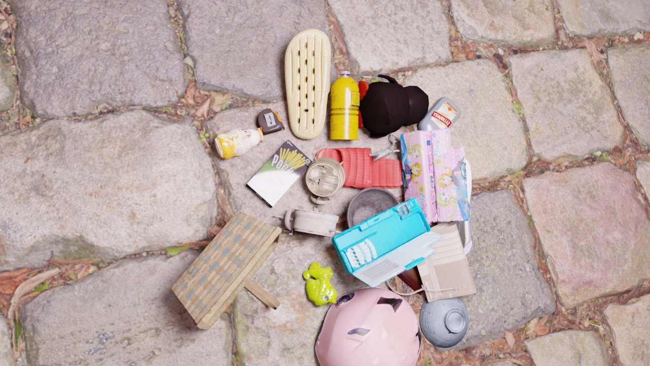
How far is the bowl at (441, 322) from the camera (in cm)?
114.2
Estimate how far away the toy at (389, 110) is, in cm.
116.3
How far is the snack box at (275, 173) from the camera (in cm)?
110.4
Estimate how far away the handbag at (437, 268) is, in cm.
113.7
